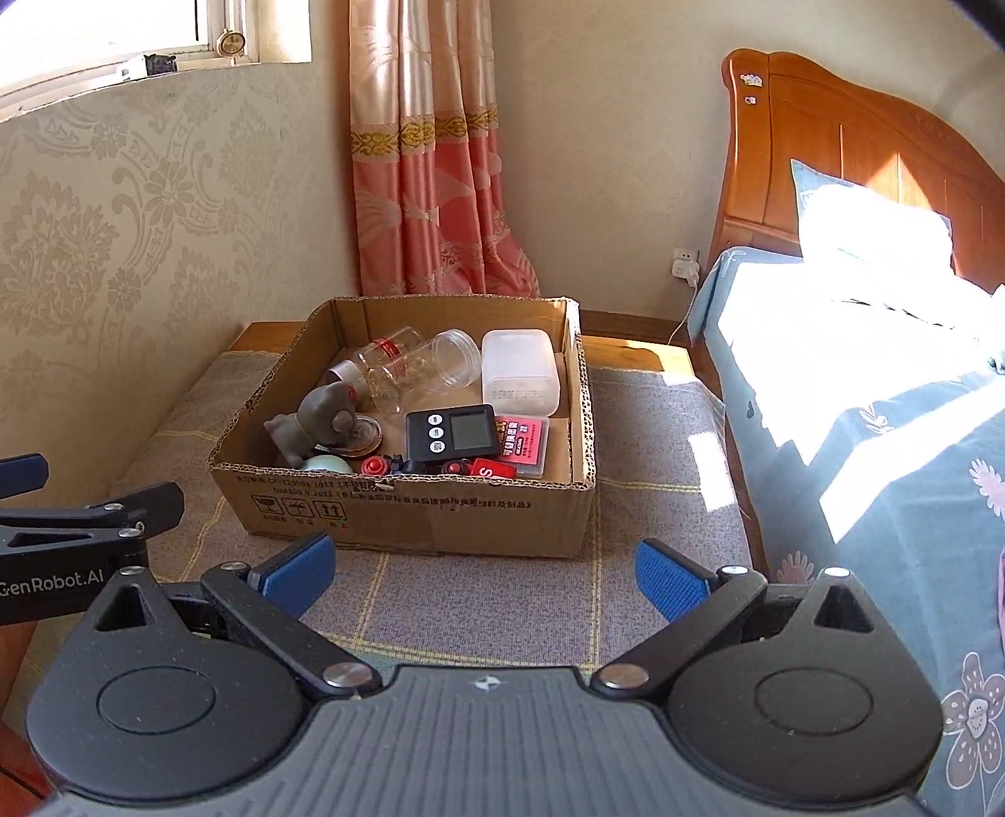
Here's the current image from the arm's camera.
If you stood behind the camera looking the way it points, which hand would be on the side of the wooden headboard at (836, 151): right or left?
a) right
b) left
a)
Is the claim 'the wooden headboard at (836, 151) is not on the right side of the photo' correct?
a) yes
b) no
b)
